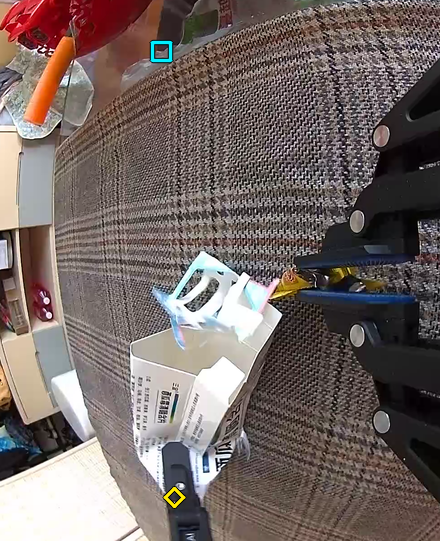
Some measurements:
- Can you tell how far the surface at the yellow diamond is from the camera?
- 11.6 cm.
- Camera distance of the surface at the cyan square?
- 29.3 cm.
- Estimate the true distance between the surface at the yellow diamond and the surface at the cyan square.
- 47.1 cm.
